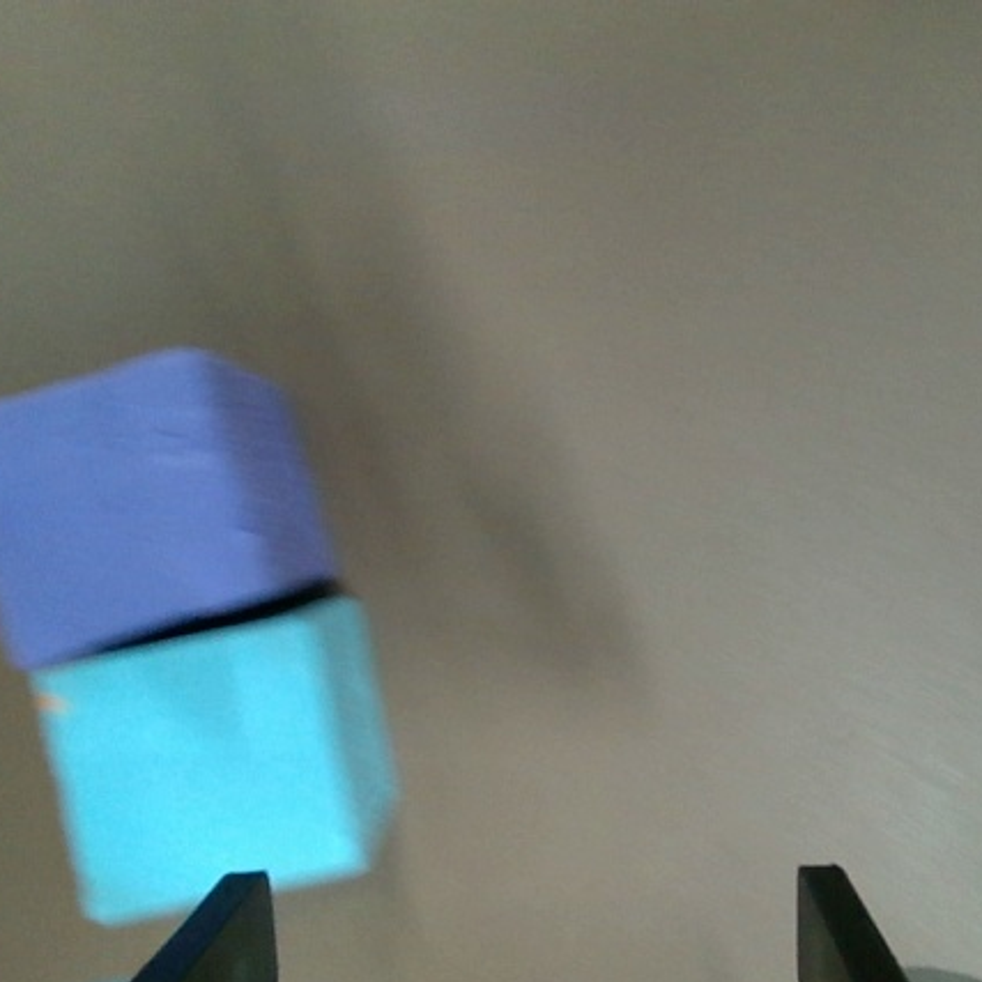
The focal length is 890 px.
> For alignment with the purple block at [134, 495], how should the TCP move sideways and vertically in the tool frame?
left by 3.5 inches; up by 2.7 inches
> Is the closest approach of the TCP's axis to the light blue block at [212, 771] within 1.2 inches?
no
> Determine the axial distance between the fingertips and the purple block at [134, 495].
approx. 1.5 inches
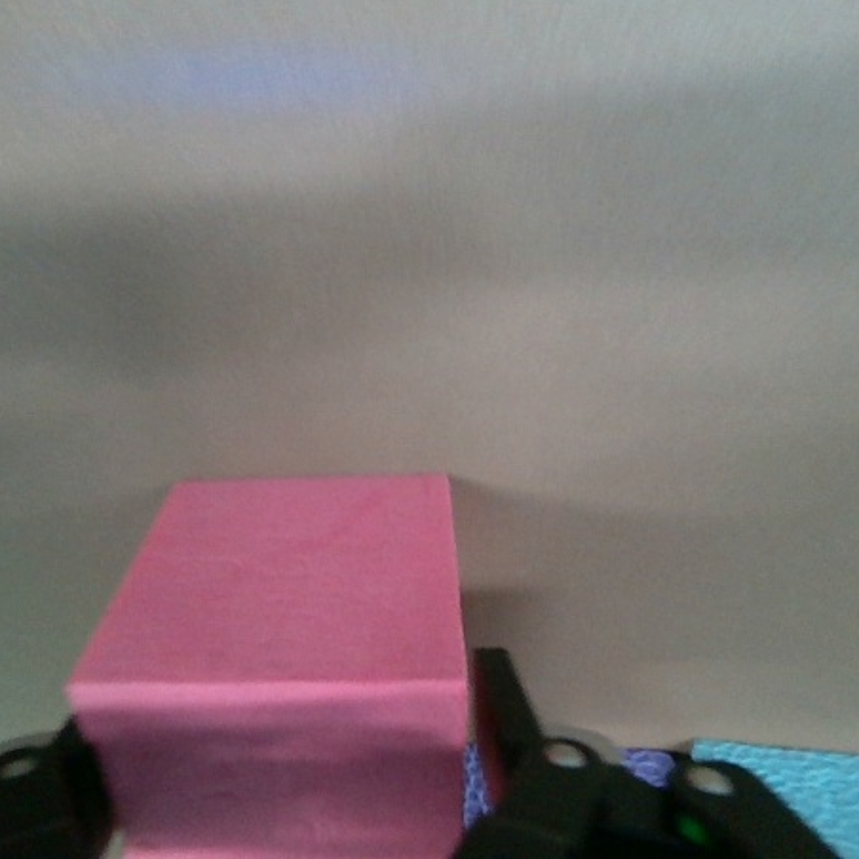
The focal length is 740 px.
> For alignment with the light blue block at [823, 782], how should the TCP move sideways and vertically in the tool frame?
right by 4.7 inches; down by 1.2 inches
